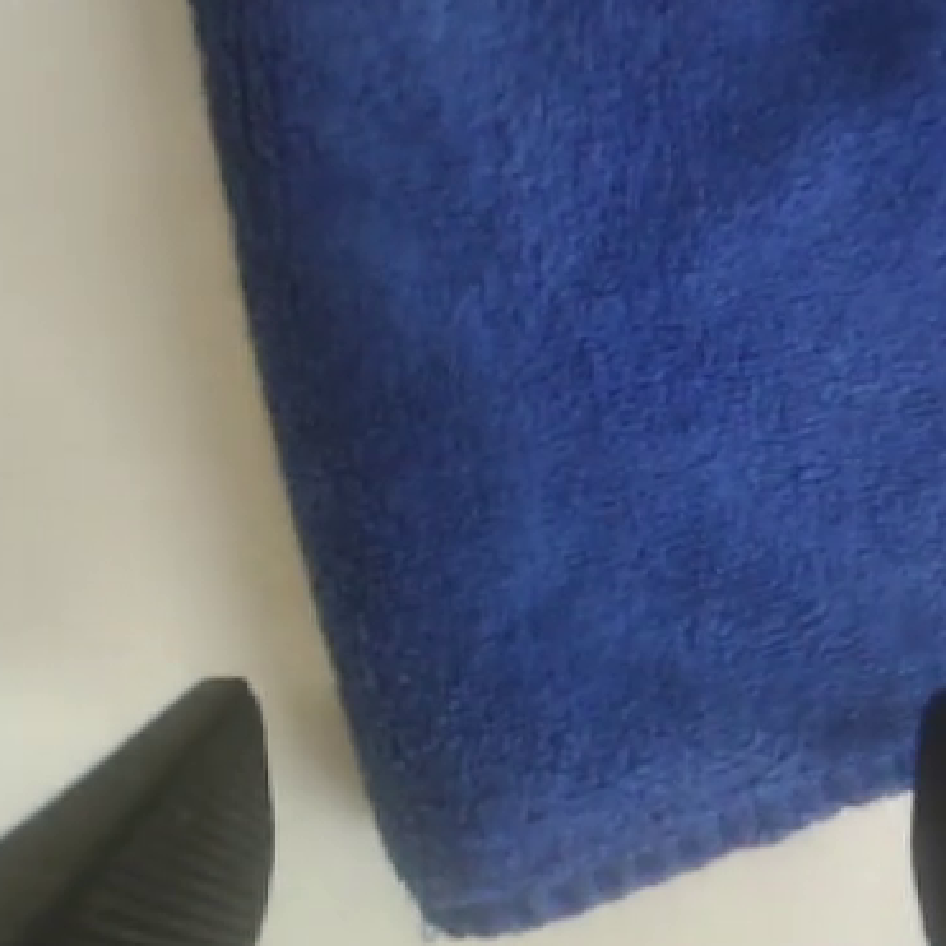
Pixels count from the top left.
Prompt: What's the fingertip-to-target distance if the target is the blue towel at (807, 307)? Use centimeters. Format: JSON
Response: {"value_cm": 5.8}

